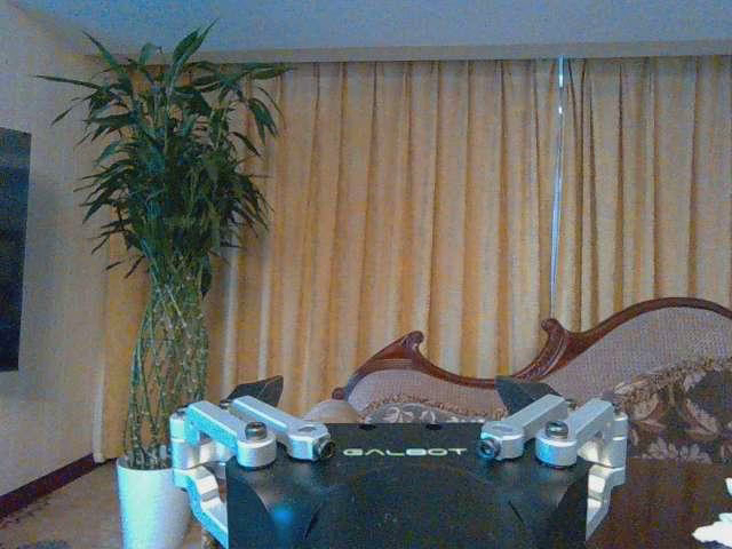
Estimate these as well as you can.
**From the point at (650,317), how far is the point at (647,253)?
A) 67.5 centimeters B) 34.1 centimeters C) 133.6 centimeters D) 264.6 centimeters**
A)

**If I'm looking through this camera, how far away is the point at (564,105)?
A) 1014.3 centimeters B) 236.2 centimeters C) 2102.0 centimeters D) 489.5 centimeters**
B)

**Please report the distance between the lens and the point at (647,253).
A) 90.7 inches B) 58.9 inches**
A)

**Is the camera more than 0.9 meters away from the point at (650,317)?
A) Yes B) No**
A)

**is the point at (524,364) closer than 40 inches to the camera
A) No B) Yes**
A)

